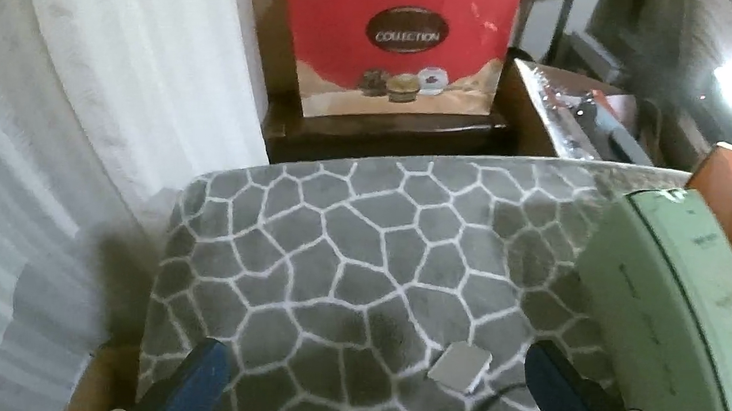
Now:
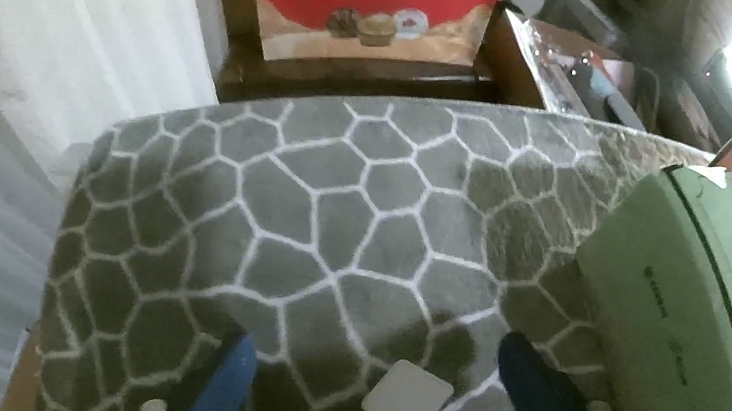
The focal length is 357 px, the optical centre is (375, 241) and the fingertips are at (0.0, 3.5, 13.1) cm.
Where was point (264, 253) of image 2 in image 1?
[349, 273]
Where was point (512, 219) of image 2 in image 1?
[526, 243]
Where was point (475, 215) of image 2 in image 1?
[499, 242]
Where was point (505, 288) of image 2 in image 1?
[523, 293]
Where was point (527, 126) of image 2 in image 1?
[534, 172]
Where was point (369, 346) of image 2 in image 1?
[430, 335]
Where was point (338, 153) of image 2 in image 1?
[396, 200]
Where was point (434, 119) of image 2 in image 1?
[464, 171]
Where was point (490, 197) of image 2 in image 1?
[509, 228]
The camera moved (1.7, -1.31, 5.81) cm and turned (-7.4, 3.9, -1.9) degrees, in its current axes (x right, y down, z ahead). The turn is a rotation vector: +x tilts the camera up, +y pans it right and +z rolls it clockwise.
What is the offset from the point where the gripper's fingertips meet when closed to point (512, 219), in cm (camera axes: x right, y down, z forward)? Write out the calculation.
Same point in image 1: (526, 243)
Lens distortion: too large to triangulate
Depth ≈ 16.0 cm
Right of the camera ≈ 6.5 cm
Down from the camera ≈ -1.1 cm
From the fingertips = (right, down, depth) − fingertips = (6.5, -1.1, 16.0) − (0.0, 3.5, 13.1) = (6.5, -4.6, 2.9) cm
If I closed now, would that point be between the fingertips? no
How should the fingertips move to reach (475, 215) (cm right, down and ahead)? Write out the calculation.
Same point in image 1: (499, 242)
Lens distortion: small
With the camera's turn undone = (499, 242) rotated by (7.4, -3.9, 1.9) degrees = (474, 200)
Parallax in y = 200 − 215 = -15 px
Pixels from centre = 200 − 241 = -41 px
Depth = (focal length × move down − pixels from centre × move ahead) ÷ parallax = (357 × (-1.31) − (-41) × 5.81) ÷ (-15) = (-467.67 − (-238.21)) ÷ (-15) = -229.46 ÷ (-15) = 15.3 cm
Right of the camera = (x − centre x) × depth ÷ focal length = (475 − 375) × 15.3 ÷ 357 = 4.3 cm
Down from the camera = (y − centre y) × depth ÷ focal length = (215 − 241) × 15.3 ÷ 357 = -1.1 cm
From the fingertips = (right, down, depth) − fingertips = (4.3, -1.1, 15.3) − (0.0, 3.5, 13.1) = (4.3, -4.6, 2.2) cm
If I closed now, would that point be between the fingertips? no
